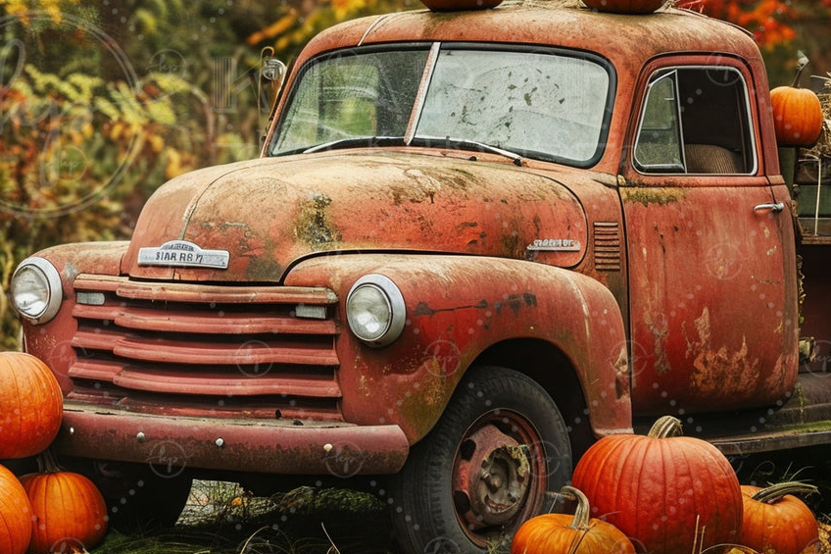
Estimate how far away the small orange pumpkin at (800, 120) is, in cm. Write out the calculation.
Endpoints: (796, 87), (796, 147)
Actual size ≈ 28.3 cm
Size in pixels = 147 − 87 = 60 px
Focal length ≈ 1550 px
Distance = focal length × actual size / size in pixels = 1550 × 28.3 / 60 = 731.1 cm
